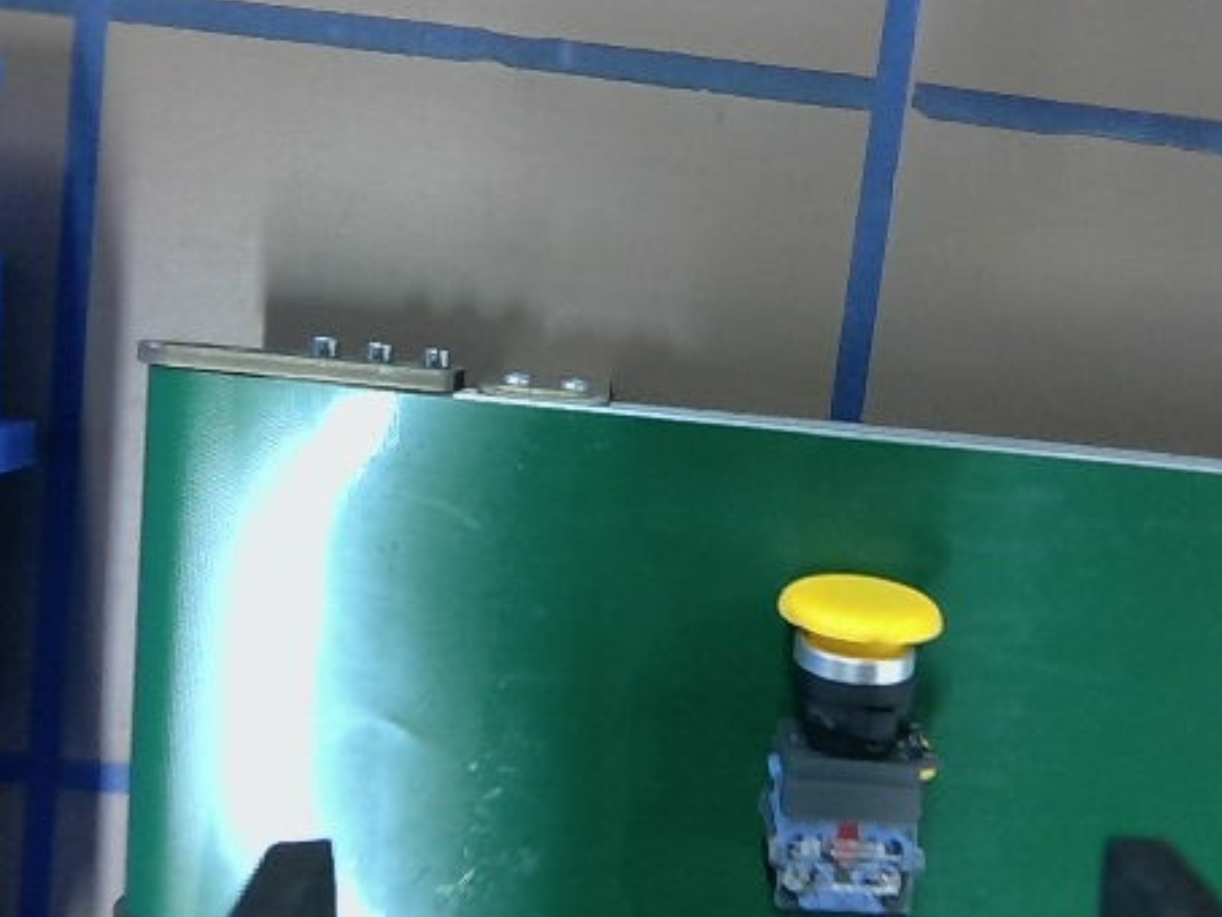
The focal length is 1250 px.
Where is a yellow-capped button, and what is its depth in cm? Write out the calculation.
Position in the image: (856, 613)
Opposite edges: (777, 608), (941, 623)
Size in pixels = sqrt((941 - 777)^2 + (623 - 608)^2) = 165 px
Actual size ≈ 4.1 cm
Depth = focal length * actual size / size in pixels = 1250 * 4.1 / 165 = 31.1 cm
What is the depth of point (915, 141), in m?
0.376
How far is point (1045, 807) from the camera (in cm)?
32.9
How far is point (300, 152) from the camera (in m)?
0.376
